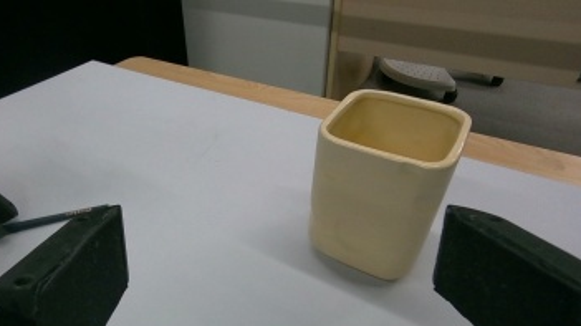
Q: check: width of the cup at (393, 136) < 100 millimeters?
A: yes
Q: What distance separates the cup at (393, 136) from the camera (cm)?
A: 27.2 centimeters
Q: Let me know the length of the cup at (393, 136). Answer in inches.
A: 5.0 inches
